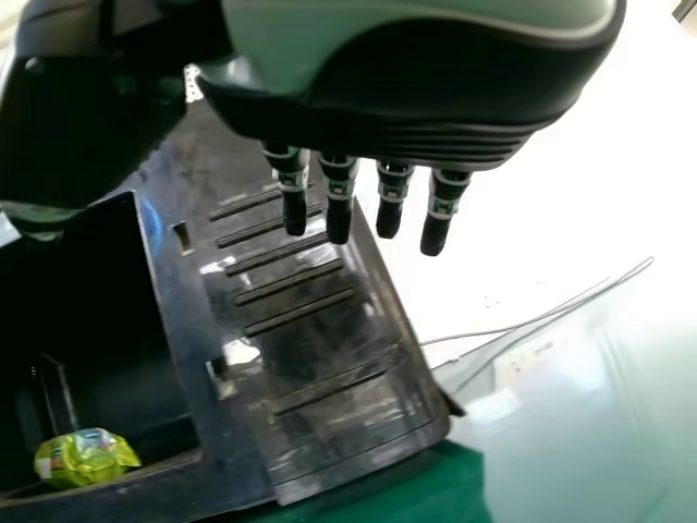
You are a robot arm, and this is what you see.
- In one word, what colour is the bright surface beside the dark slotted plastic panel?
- White
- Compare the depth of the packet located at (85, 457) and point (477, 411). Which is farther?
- Point (477, 411).
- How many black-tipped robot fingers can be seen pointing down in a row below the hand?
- There are four black-tipped fingers in the row.
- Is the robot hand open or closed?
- The robot hand is open, with its fingers extended.
